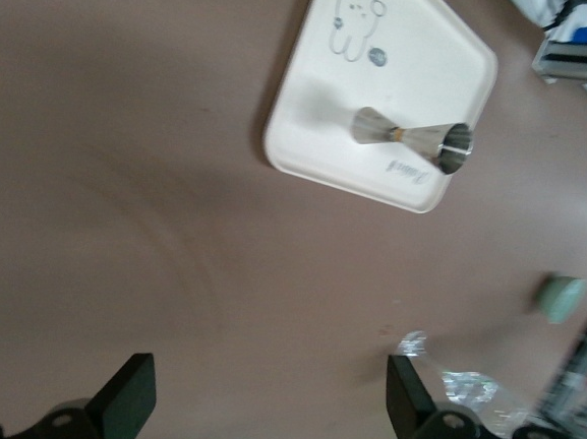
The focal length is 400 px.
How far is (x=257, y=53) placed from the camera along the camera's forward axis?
338mm

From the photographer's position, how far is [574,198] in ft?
2.936

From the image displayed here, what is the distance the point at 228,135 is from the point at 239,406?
0.353 m

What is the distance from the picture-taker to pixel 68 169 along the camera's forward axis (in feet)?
0.953

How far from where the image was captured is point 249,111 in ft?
1.164

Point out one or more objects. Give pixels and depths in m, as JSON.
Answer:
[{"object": "cream tray", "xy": [312, 135], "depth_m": 0.401}, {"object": "metal jigger", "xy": [414, 139], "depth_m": 0.368}]

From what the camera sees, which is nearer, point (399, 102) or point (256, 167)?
point (256, 167)

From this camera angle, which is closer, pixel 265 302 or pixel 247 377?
pixel 265 302

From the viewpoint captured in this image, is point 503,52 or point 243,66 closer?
point 243,66

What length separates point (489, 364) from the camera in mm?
1008

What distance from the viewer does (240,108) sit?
34.8cm

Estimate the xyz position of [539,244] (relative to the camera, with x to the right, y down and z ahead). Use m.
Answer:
(0.557, 0.056, 0.882)

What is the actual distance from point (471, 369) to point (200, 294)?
0.815 m

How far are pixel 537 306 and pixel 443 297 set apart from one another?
0.522m

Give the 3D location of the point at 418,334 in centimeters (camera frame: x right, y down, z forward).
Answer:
(22.8, 21.1, 71.1)

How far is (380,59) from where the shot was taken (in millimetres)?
414

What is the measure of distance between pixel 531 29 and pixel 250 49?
436 mm

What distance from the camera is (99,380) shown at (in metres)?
0.372
